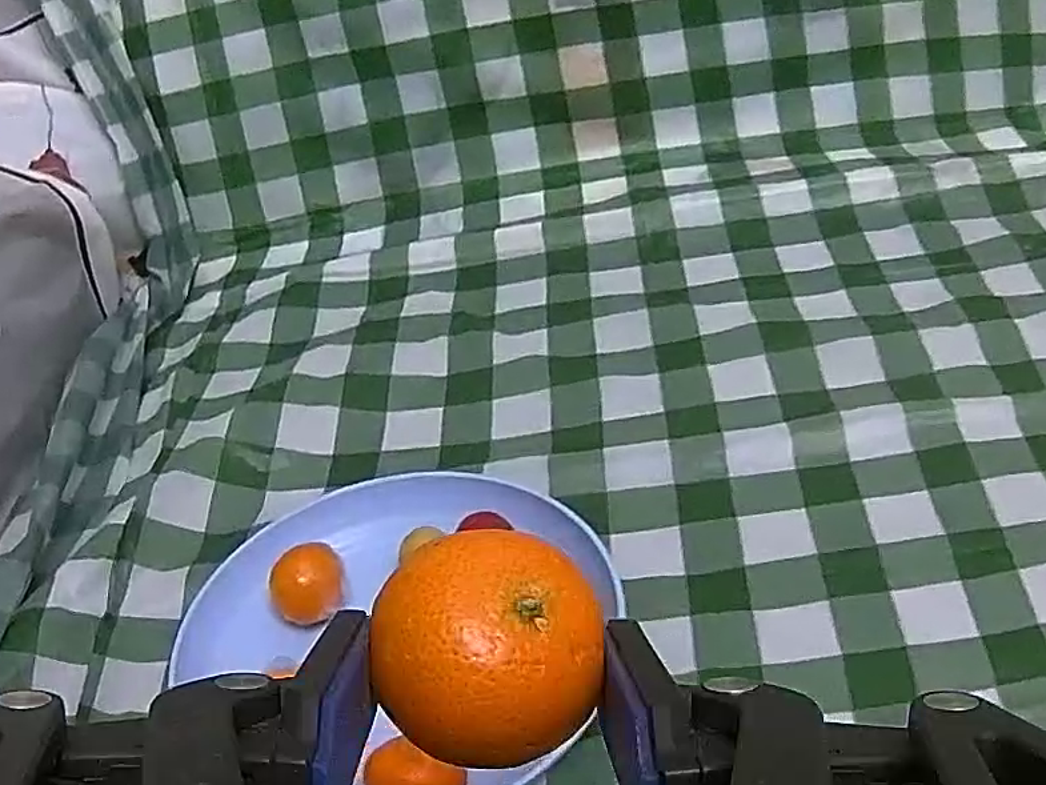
(1) From the camera's point of view, does the light blue plate near (x=227, y=633) need to move closer or farther to get to the orange near (x=485, y=633)?
Solution: closer
(2) Tell me: is the checked cloth near (x=922, y=111) closer to or farther from the camera than the light blue plate near (x=227, y=633)?
Solution: farther
(3) Based on the image, is the orange near (x=485, y=633) less than 0.7 inches across? (Y/N)
Solution: N
(4) Consider the light blue plate near (x=227, y=633). Is the orange near (x=485, y=633) to its right or its left in the image?
Solution: right
(5) Which way must the light blue plate near (x=227, y=633) move to reach the checked cloth near (x=922, y=111), left or right?
Solution: right
